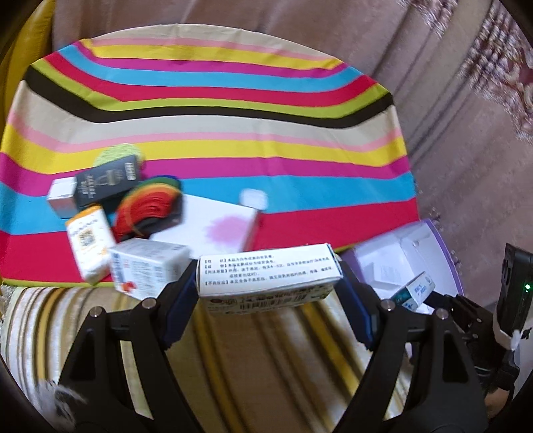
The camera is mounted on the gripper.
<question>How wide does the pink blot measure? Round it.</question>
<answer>About 3 cm.</answer>
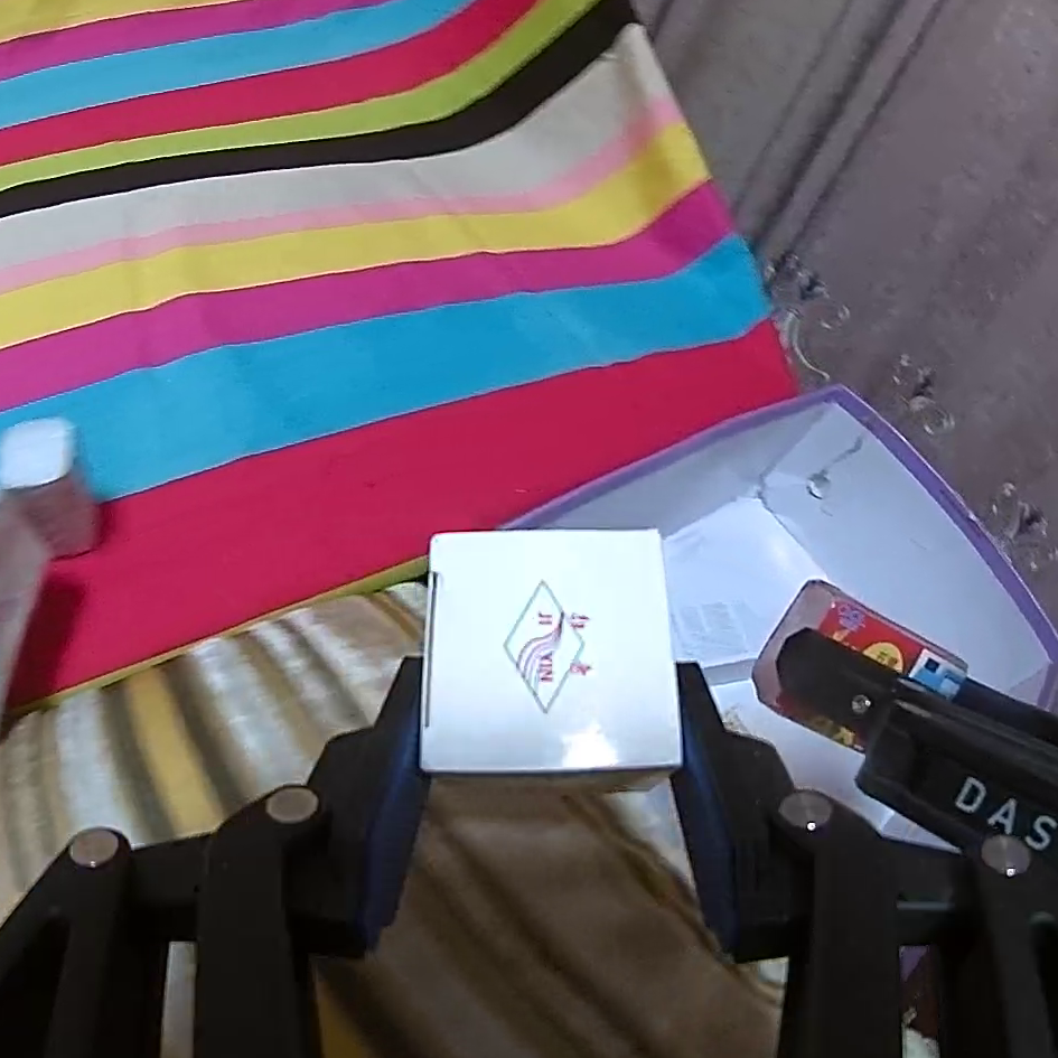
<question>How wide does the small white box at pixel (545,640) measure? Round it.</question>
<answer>About 4 cm.</answer>
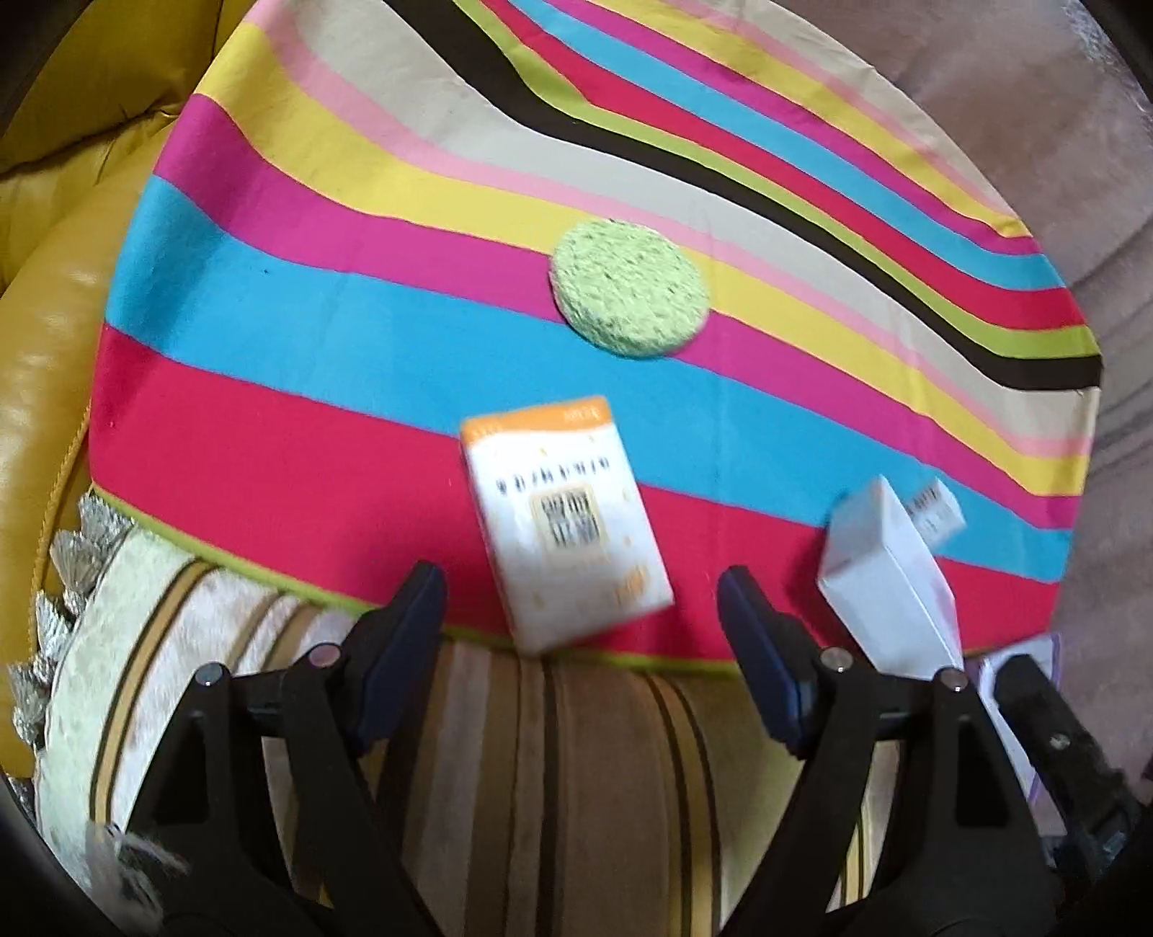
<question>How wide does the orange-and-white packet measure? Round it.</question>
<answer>About 5 cm.</answer>
